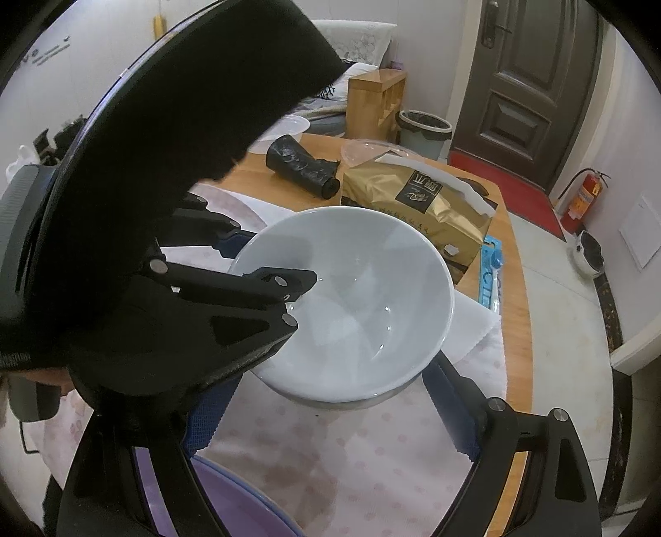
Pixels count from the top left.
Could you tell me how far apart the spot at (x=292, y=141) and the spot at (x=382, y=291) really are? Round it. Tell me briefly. Somewhere around 29 centimetres.
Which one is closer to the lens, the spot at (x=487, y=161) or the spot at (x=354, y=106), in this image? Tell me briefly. The spot at (x=354, y=106) is in front.
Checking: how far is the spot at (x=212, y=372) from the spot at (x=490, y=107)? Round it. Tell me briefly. Close to 193 centimetres.
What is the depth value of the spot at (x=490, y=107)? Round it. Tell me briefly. That's 113 centimetres.
